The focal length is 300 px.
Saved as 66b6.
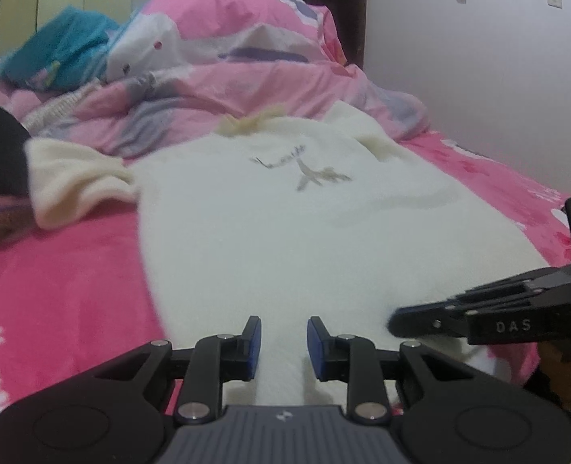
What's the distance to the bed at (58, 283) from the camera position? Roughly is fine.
0.22 meters

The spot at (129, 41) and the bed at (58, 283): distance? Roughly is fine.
0.64 meters

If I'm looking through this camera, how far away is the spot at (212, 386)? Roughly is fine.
0.07 meters

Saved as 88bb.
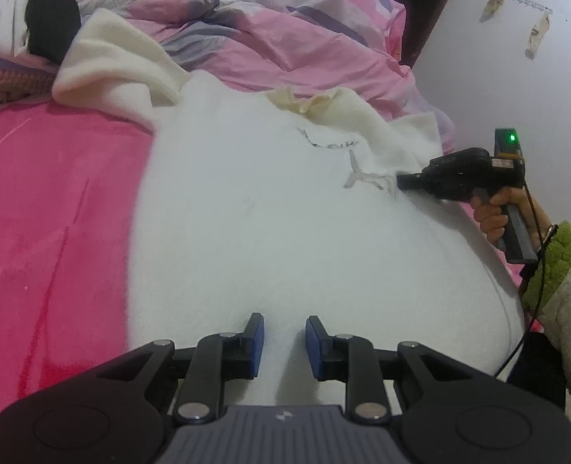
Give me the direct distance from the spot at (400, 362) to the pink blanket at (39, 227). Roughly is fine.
0.21 meters

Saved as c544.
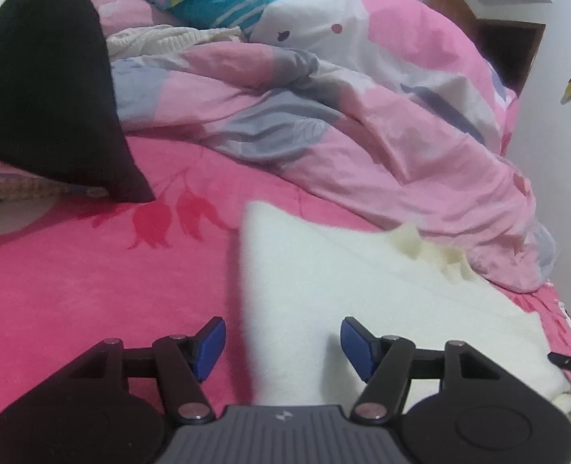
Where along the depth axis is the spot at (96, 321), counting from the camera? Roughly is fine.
0.13 meters

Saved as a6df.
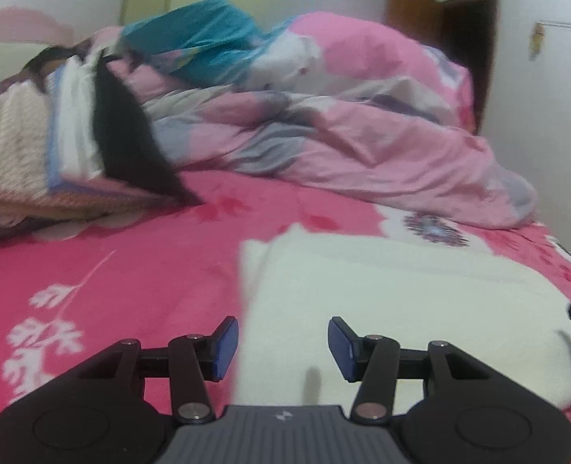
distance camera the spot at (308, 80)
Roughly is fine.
0.66 meters

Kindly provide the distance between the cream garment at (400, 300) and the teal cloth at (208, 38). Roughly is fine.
0.73 meters

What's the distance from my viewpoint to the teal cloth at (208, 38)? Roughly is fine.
0.62 meters

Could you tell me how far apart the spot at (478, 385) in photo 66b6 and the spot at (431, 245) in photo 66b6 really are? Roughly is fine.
0.25 meters

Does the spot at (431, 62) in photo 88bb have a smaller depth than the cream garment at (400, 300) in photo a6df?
no

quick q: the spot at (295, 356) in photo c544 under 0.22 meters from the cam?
yes

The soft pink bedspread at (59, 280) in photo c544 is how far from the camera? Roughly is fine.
0.14 meters

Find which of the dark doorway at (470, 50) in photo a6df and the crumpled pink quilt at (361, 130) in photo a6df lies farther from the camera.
the dark doorway

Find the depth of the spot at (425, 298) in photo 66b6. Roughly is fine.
0.22 meters

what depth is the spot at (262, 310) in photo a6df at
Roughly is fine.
0.21 meters

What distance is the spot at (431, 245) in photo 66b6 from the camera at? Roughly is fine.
0.28 meters

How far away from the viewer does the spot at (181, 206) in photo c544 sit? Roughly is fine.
0.27 meters

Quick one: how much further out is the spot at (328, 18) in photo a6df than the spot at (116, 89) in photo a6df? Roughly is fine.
0.30 meters

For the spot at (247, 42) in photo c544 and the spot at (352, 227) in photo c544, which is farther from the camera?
the spot at (247, 42) in photo c544

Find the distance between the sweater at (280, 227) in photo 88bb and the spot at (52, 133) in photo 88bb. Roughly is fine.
0.25 meters

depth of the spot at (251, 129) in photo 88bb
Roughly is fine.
0.36 meters

